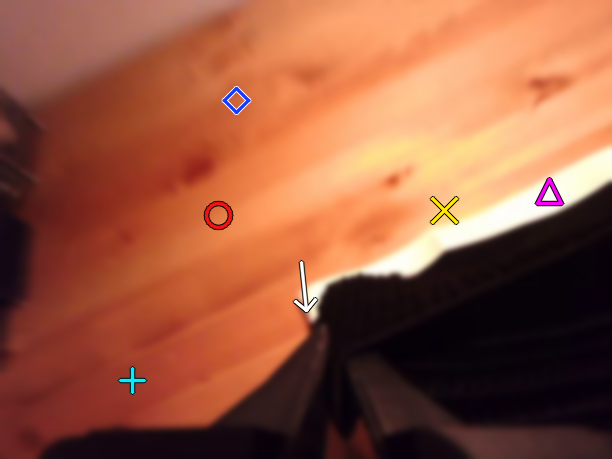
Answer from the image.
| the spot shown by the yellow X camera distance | 14.2 inches |
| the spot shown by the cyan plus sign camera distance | 15.0 inches |
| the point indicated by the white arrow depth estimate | 14.2 inches |
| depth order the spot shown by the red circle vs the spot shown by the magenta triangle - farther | The spot shown by the red circle |
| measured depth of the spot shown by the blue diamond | 19.9 inches |
